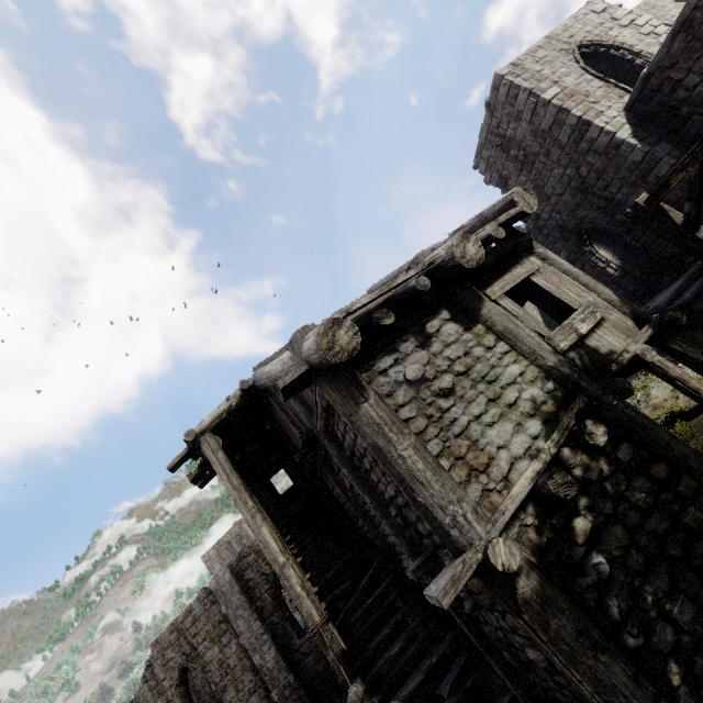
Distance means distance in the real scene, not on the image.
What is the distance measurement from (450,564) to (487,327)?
3272mm

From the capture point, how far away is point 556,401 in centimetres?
476

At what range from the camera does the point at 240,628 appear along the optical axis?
17.2m

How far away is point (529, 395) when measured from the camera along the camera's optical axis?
479 cm

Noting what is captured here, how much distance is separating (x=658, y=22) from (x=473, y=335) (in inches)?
689

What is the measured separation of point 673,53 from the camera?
33.4 ft

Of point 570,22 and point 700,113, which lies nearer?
point 700,113

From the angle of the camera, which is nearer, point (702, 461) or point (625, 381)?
point (702, 461)

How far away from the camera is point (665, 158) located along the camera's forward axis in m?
11.0

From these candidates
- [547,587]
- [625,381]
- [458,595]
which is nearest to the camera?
[547,587]

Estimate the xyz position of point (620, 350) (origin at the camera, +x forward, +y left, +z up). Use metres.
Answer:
(5.51, -4.21, 0.01)

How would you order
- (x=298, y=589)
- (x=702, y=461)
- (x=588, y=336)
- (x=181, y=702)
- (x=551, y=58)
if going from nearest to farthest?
(x=702, y=461) → (x=588, y=336) → (x=298, y=589) → (x=551, y=58) → (x=181, y=702)

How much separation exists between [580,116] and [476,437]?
13540mm

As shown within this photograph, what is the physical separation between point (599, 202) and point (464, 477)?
14510mm

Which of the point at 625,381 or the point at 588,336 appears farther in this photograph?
the point at 588,336

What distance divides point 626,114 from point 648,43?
397 centimetres

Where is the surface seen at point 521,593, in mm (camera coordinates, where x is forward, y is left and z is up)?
(3406, -1645, -2347)

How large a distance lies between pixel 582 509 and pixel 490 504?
1.07 metres

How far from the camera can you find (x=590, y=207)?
45.9 feet

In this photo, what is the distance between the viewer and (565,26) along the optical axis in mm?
13875

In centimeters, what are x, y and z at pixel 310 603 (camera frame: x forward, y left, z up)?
(742, 87, -532)

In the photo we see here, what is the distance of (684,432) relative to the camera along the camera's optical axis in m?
7.95

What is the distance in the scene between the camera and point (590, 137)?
12242 millimetres
